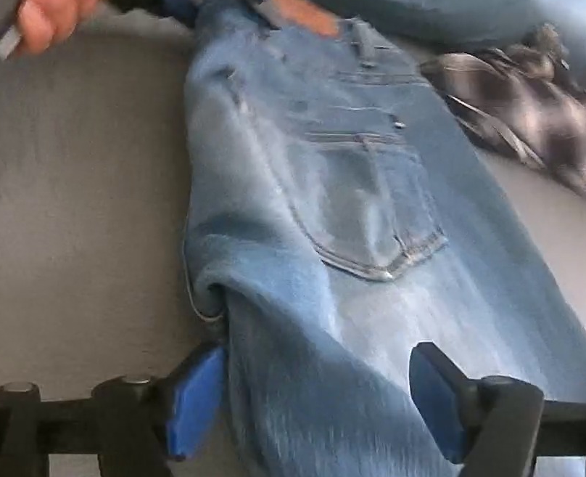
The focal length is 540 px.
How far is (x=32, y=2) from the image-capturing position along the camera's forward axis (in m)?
0.196

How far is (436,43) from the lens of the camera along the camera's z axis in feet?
1.732

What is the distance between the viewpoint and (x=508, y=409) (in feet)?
0.287

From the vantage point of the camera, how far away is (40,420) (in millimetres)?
84

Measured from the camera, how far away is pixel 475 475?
2.64 inches

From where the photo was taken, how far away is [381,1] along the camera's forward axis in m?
0.478

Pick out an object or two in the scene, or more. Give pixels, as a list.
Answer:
- dark plaid shirt (545, 123)
